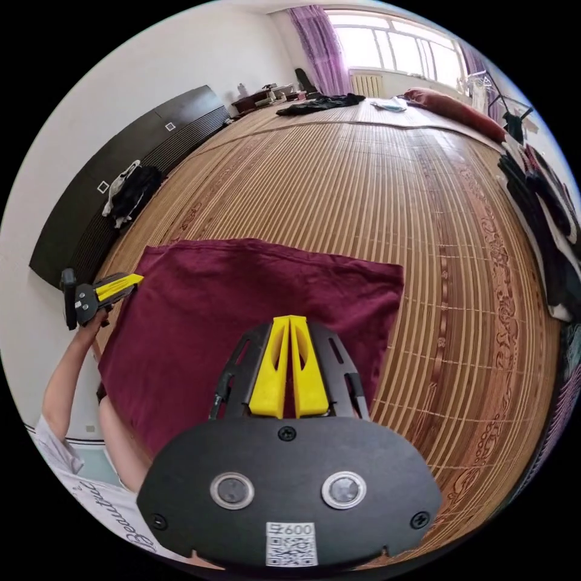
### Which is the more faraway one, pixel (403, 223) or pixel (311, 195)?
pixel (311, 195)

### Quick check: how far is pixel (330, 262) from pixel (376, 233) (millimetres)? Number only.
83

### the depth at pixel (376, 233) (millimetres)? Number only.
211

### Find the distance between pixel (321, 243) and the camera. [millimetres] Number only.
231

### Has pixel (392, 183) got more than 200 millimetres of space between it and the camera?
Yes.

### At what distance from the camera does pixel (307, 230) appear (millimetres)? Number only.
247

